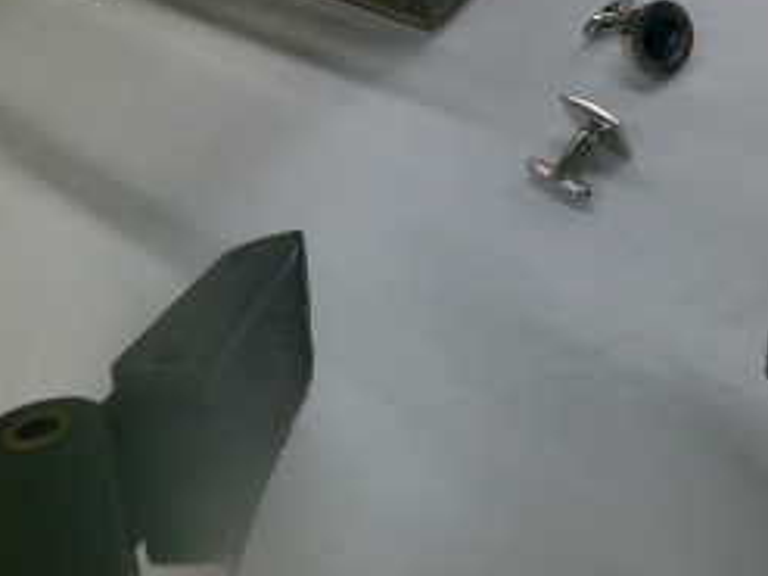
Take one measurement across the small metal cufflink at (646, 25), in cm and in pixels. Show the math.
True span ≈ 1.5 cm
Opposite edges: (627, 56), (663, 1)
Span in pixels = sqrt((663 - 627)^2 + (56 - 1)^2) = 66 px
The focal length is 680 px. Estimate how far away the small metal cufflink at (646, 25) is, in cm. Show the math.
Depth = focal length * true span / span in pixels = 680 * 1.5 / 66 = 15.5 cm
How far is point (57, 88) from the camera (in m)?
0.220
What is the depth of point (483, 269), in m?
0.150
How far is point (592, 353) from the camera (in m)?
0.135
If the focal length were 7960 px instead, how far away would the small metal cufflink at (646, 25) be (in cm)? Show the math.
Depth = focal length * true span / span in pixels = 7960 * 1.5 / 66 = 180.9 cm
